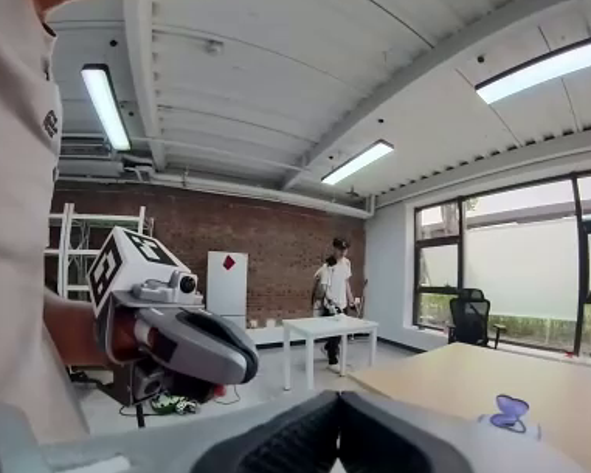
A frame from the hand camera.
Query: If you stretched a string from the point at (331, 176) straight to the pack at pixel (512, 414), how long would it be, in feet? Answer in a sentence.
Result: As the crow flies, the point at (331, 176) to the pack at pixel (512, 414) is 10.1 feet.
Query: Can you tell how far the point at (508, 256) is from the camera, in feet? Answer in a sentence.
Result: The point at (508, 256) has a depth from the camera of 8.3 feet.
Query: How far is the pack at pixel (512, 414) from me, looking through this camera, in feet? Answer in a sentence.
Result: In this image, the depth of the pack at pixel (512, 414) is roughly 1.2 feet.
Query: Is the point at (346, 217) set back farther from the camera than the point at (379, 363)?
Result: yes
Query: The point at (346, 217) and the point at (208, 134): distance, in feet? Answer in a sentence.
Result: The distance of the point at (346, 217) from the point at (208, 134) is about 10.1 feet.
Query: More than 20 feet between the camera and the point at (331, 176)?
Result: no
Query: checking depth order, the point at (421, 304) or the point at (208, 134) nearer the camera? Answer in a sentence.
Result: Comparing how far the point at (421, 304) and the point at (208, 134) are from the camera, the nearer is the point at (208, 134).
